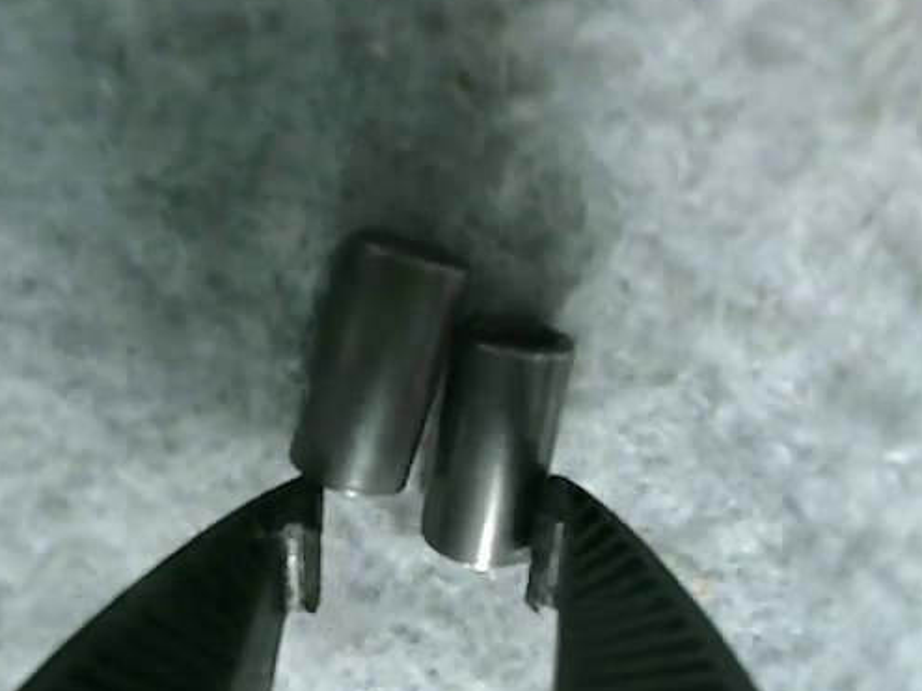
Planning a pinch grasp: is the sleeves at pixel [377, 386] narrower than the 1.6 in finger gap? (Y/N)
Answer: Y
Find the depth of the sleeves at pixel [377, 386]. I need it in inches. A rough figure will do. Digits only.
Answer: 4
